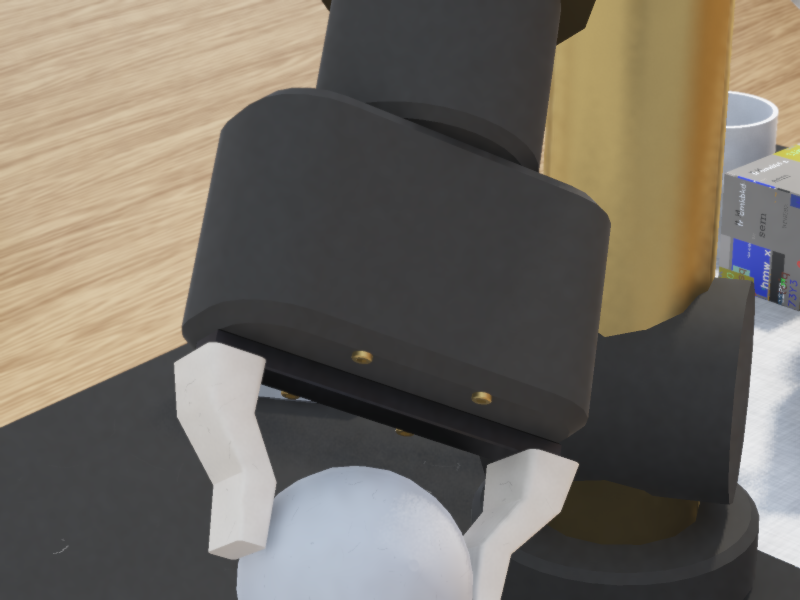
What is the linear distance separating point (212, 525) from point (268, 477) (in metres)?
0.020

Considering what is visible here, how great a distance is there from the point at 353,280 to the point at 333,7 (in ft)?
0.302

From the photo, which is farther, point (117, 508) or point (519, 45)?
point (117, 508)

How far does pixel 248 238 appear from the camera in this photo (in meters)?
0.498

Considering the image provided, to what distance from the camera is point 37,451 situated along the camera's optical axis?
1.127m

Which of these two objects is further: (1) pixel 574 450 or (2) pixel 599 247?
(1) pixel 574 450

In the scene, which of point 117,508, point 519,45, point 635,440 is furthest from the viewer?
point 117,508

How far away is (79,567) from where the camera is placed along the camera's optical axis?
1016 mm

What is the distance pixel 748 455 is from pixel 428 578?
660mm

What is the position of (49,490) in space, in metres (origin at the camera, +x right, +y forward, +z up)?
(-0.182, 1.087, -0.099)

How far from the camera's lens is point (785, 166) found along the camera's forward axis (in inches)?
51.64

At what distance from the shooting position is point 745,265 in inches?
51.63

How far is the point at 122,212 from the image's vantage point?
4.096 metres

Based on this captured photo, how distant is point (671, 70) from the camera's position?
89.5 centimetres

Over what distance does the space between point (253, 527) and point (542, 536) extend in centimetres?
49.8

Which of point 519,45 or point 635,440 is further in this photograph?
point 635,440

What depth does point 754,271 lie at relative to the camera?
4.290 ft

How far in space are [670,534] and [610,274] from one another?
0.437 feet

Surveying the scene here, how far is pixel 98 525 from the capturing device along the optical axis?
1.053 meters

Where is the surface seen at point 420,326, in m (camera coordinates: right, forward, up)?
(0.005, 0.504, -0.006)

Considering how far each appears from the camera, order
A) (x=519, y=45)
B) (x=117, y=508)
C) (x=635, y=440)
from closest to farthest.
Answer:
(x=519, y=45) < (x=635, y=440) < (x=117, y=508)

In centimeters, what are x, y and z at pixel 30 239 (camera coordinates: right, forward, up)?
(-70.1, 396.8, 11.5)

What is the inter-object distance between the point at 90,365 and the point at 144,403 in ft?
7.556
